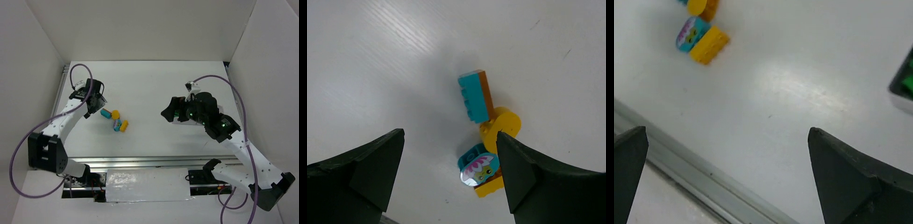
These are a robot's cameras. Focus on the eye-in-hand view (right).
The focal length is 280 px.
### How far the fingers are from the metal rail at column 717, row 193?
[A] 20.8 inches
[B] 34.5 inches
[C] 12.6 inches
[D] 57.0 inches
C

